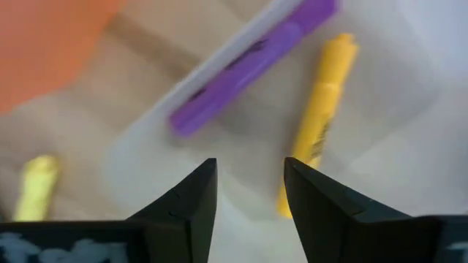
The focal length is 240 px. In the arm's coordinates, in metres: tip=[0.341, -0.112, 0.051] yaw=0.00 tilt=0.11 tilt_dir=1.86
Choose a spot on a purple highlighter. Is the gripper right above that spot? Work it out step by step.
Purple highlighter: at (249, 66)
Spot straight below the gripper: (250, 135)
Offset right in the picture: about -0.001 m
Offset up in the picture: about 0.047 m
Picture right, in the arm's axes = (cos(yaw), sin(yaw)) = (cos(0.00), sin(0.00)) = (1.000, 0.000)
Picture up, in the arm's axes = (-sin(yaw), cos(yaw)) = (0.000, 1.000)
Move = offset right * picture right + offset up * picture up = -0.001 * (1.000, 0.000) + 0.047 * (0.000, 1.000) = (-0.001, 0.047) m
New position = tip + move = (0.341, -0.112) + (-0.001, 0.047) = (0.340, -0.065) m
Distance to move = sqrt((-0.001)^2 + 0.047^2) = 0.047 m
Lined up (within 0.02 m)? 0.047 >= 0.02, so no
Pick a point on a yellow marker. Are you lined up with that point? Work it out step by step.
Yellow marker: at (41, 171)
Spot straight below the gripper: (250, 135)
Offset right in the picture: about -0.140 m
Offset up in the picture: about -0.021 m
Picture right, in the arm's axes = (cos(yaw), sin(yaw)) = (cos(0.00), sin(0.00)) = (1.000, 0.000)
Picture up, in the arm's axes = (-sin(yaw), cos(yaw)) = (0.000, 1.000)
Move = offset right * picture right + offset up * picture up = -0.140 * (1.000, 0.000) + (-0.021) * (0.000, 1.000) = (-0.140, -0.021) m
New position = tip + move = (0.341, -0.112) + (-0.140, -0.021) = (0.201, -0.133) m
Distance to move = sqrt((-0.140)^2 + (-0.021)^2) = 0.142 m
Lined up (within 0.02 m)? 0.142 >= 0.02, so no
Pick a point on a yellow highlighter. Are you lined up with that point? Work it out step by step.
Yellow highlighter: at (340, 48)
Spot straight below the gripper: (250, 135)
Offset right in the picture: about 0.052 m
Offset up in the picture: about 0.057 m
Picture right, in the arm's axes = (cos(yaw), sin(yaw)) = (cos(0.00), sin(0.00)) = (1.000, 0.000)
Picture up, in the arm's axes = (-sin(yaw), cos(yaw)) = (0.000, 1.000)
Move = offset right * picture right + offset up * picture up = 0.052 * (1.000, 0.000) + 0.057 * (0.000, 1.000) = (0.052, 0.057) m
New position = tip + move = (0.341, -0.112) + (0.052, 0.057) = (0.393, -0.055) m
Distance to move = sqrt(0.052^2 + 0.057^2) = 0.077 m
Lined up (within 0.02 m)? 0.077 >= 0.02, so no
